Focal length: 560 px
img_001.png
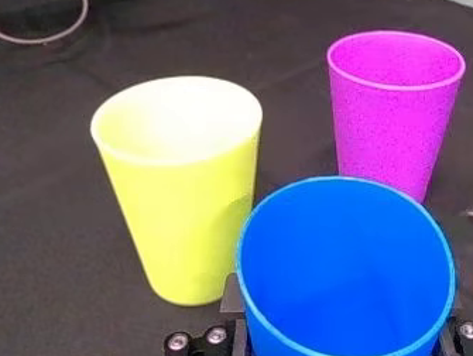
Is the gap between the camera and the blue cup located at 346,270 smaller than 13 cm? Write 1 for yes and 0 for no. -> 0
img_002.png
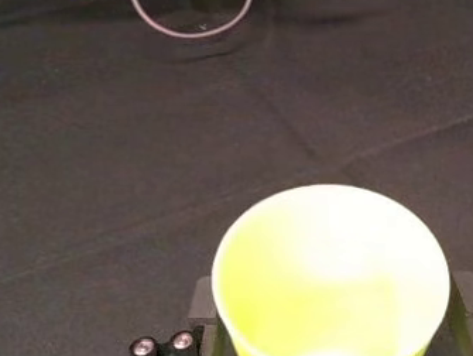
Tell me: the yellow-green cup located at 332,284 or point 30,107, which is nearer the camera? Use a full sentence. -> From the camera's viewpoint, the closer of the yellow-green cup located at 332,284 and point 30,107 is the yellow-green cup located at 332,284.
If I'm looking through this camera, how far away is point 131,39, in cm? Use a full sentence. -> The camera sees point 131,39 at a depth of 42.2 cm.
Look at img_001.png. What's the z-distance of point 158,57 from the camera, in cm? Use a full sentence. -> Point 158,57 lies at roughly 45.2 cm from the camera.
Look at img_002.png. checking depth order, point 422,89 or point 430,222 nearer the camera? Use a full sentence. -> Comparing point 422,89 with point 430,222, the nearer to the camera is point 430,222.
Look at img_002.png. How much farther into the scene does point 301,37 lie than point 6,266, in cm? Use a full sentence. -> How much farther point 301,37 is than point 6,266 from the camera: 13.6 cm.
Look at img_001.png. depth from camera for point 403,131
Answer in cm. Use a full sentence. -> The distance from the camera to point 403,131 is 23.9 cm.
